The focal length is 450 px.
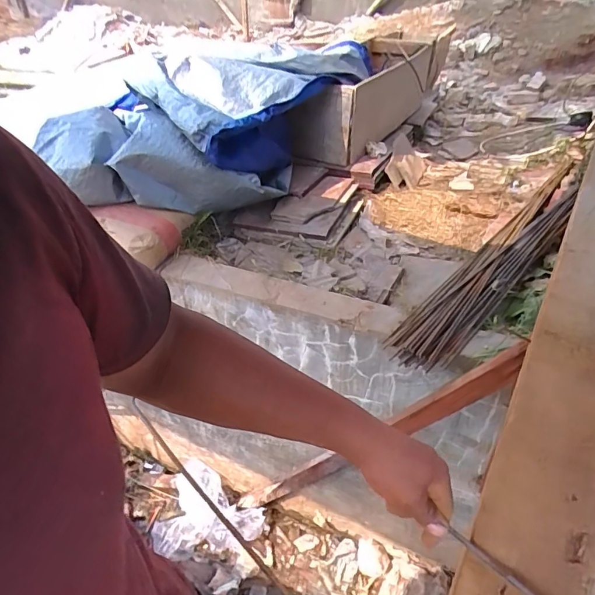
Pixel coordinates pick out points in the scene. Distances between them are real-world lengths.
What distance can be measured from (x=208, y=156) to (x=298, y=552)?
1.50 meters

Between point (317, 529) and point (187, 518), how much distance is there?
0.51 m

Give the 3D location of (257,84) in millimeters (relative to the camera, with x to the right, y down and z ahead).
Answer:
(-144, -769, 1635)

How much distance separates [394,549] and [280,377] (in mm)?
1506

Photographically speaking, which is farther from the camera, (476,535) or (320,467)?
(320,467)

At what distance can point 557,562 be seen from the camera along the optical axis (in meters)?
0.42

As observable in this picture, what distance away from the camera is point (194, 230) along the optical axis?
159.4 centimetres

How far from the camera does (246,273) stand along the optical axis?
1466 mm

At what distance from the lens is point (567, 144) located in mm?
2044

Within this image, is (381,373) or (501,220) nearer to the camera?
(381,373)

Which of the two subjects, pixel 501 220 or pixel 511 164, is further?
pixel 511 164

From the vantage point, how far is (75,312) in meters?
0.26

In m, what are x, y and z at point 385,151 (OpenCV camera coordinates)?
(0.381, -0.632, 1.968)

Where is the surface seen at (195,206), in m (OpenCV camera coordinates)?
(-0.377, -0.338, 1.678)

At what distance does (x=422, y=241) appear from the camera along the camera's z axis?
1.66 m

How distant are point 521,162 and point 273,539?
1.97 m

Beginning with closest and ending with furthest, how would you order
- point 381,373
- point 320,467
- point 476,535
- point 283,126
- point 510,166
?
point 476,535 < point 381,373 < point 320,467 < point 283,126 < point 510,166

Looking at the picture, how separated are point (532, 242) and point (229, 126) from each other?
1075 mm

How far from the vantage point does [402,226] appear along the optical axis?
5.776 feet

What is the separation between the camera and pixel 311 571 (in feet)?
5.56

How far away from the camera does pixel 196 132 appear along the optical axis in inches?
56.37

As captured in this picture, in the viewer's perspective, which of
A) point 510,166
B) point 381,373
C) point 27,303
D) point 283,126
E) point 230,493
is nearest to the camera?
point 27,303

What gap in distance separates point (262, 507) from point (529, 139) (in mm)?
2141
